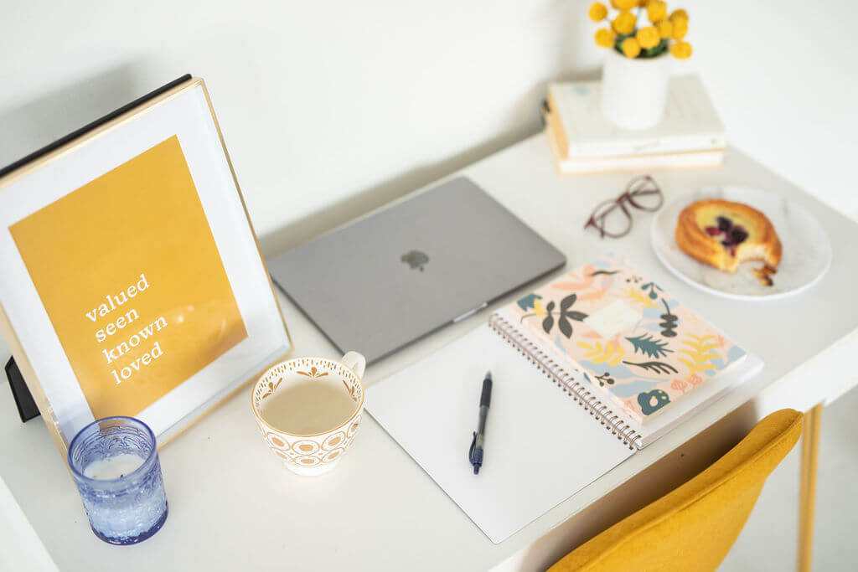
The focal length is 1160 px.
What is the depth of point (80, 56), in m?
1.084
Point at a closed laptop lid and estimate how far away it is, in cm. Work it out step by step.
Location: (412, 267)
Endpoints: (293, 298), (540, 237)
Size in pixels = √((540 - 293)² + (298 - 237)²) = 254 px
Physical size ≈ 28.4 cm
Distance = focal length · physical size / size in pixels = 1160 · 28.4 / 254 = 129.7 cm
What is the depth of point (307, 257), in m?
1.306
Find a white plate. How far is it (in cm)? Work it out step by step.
Location: (745, 281)
Endpoints: (652, 239), (830, 254)
Size in pixels = √((830 - 652)² + (254 - 239)²) = 179 px
Physical size ≈ 20.2 cm
Distance = focal length · physical size / size in pixels = 1160 · 20.2 / 179 = 130.9 cm
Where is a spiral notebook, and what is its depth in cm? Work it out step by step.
Location: (559, 392)
Endpoints: (407, 450), (713, 327)
Size in pixels = √((713 - 407)² + (450 - 327)²) = 330 px
Physical size ≈ 33.0 cm
Distance = focal length · physical size / size in pixels = 1160 · 33.0 / 330 = 116.0 cm
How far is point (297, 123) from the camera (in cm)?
128.0
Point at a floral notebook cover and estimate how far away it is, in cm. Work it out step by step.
Location: (624, 336)
Endpoints: (530, 293), (719, 373)
Size in pixels = √((719 - 530)² + (373 - 293)²) = 205 px
Physical size ≈ 21.2 cm
Distance = focal length · physical size / size in pixels = 1160 · 21.2 / 205 = 120.0 cm
